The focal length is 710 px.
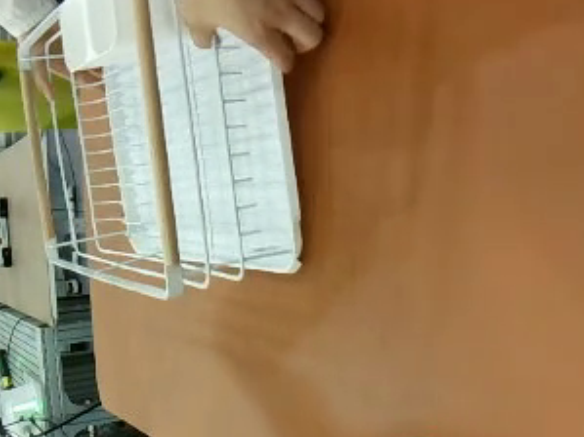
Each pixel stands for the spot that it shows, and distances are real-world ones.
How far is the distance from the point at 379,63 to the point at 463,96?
3.85 inches

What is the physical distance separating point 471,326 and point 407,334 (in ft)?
0.232

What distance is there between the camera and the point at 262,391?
744mm

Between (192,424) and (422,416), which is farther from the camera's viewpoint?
(192,424)

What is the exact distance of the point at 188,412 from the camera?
2.963ft

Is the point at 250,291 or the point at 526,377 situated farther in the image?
the point at 250,291

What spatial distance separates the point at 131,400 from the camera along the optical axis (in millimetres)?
1078

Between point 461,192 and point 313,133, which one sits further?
point 313,133

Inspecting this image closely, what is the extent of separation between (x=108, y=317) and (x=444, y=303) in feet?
2.509

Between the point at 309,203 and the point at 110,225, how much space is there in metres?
0.541

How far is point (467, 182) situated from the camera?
50.2 cm

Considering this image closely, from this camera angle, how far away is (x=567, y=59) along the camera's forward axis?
1.391 feet

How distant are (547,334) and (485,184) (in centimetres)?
11.3

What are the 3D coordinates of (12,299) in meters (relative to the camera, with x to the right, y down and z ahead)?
(-0.961, 0.270, 2.295)

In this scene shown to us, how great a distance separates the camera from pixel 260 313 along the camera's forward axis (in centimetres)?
74.4

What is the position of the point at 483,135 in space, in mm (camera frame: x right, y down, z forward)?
(136, -60, 488)

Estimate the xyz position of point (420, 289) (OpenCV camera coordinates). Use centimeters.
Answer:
(10.1, 5.4, 54.4)

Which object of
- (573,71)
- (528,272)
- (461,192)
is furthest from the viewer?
(461,192)

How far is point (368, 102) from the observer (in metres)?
0.590

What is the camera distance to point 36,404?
81.41 inches

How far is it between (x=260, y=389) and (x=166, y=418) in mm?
273

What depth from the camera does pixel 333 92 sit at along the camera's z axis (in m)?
0.627

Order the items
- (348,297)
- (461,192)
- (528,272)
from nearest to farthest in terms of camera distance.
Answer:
(528,272)
(461,192)
(348,297)
